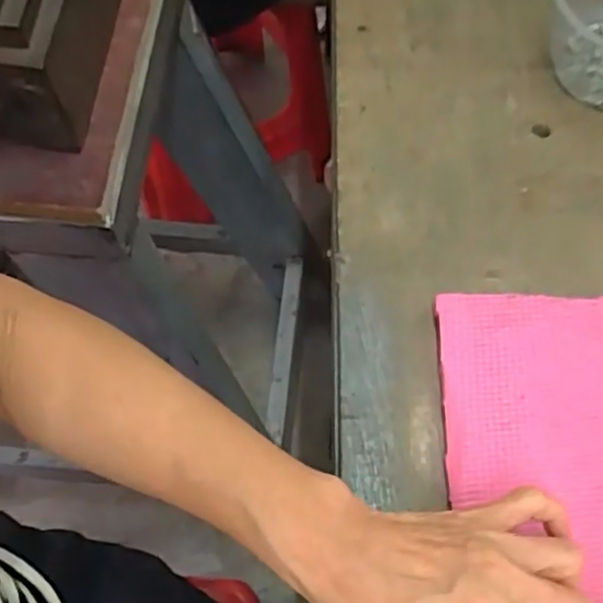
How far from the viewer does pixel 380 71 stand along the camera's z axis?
513mm

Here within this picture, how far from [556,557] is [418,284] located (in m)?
0.192

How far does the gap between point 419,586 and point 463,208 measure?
0.855 ft

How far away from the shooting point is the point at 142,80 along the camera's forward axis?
0.575 m

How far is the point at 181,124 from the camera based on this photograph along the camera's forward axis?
2.539 ft

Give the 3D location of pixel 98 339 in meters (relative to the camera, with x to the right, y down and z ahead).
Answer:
(-0.104, 0.021, 0.364)

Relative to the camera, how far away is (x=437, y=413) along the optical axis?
390 millimetres

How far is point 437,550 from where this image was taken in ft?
0.939

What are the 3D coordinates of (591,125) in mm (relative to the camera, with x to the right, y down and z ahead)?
(197, -115, 489)

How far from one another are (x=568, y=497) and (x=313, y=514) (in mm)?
148

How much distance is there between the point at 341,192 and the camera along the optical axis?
0.468 meters

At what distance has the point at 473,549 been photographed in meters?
0.284

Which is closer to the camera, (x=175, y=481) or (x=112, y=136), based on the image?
(x=175, y=481)

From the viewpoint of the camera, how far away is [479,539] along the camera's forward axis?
29.1 centimetres

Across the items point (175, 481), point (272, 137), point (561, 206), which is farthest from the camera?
point (272, 137)

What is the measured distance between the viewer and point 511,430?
0.375m

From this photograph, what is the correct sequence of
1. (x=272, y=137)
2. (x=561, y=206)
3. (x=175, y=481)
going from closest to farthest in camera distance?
(x=175, y=481)
(x=561, y=206)
(x=272, y=137)

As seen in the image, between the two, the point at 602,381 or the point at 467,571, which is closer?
the point at 467,571

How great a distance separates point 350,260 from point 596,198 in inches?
6.56

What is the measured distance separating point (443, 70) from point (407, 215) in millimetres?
125

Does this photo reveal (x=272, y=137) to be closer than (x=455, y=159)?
No

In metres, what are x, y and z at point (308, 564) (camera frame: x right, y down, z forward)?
(0.003, 0.115, 0.290)

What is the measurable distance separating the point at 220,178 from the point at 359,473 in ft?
1.859
